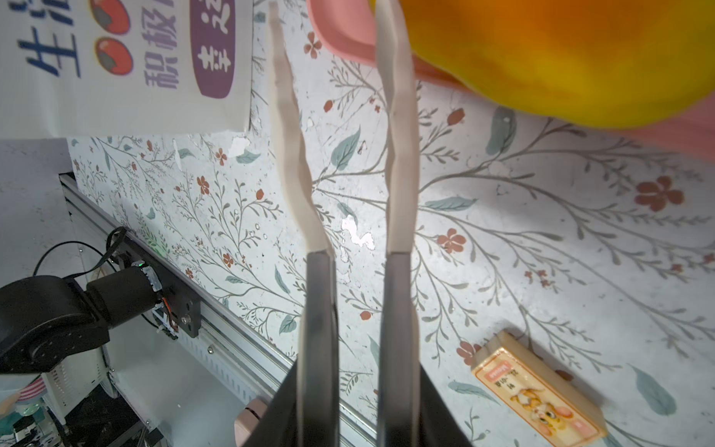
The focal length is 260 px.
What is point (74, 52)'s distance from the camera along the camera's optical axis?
11.3cm

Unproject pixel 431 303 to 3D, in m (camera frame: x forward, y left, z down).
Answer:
(0.175, -0.050, 0.050)

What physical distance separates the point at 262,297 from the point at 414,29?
0.25 metres

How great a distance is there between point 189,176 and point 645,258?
352 mm

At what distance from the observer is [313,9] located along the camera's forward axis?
0.479 feet

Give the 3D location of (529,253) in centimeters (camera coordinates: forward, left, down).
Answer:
(13.8, -9.2, 1.5)

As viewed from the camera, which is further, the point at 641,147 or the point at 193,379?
the point at 193,379

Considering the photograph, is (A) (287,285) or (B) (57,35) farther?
(A) (287,285)

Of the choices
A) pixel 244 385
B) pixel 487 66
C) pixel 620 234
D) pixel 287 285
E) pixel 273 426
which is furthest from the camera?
pixel 244 385

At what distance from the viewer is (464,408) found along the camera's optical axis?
0.18m

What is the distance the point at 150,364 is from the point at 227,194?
1.593 ft

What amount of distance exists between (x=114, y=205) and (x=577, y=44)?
533 millimetres

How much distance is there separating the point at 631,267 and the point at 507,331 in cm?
6.6

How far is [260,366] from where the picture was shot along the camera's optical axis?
309 mm

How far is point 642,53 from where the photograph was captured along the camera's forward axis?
0.238 feet

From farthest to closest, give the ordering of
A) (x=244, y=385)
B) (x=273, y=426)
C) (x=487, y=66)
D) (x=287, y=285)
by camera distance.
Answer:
(x=244, y=385)
(x=287, y=285)
(x=487, y=66)
(x=273, y=426)

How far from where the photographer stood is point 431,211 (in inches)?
6.23

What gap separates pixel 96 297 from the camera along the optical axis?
302 mm

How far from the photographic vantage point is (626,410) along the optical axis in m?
0.14

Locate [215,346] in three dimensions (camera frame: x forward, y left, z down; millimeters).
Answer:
(340, 185, 150)

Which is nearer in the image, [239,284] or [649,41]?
[649,41]

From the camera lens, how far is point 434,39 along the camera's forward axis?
0.323 ft
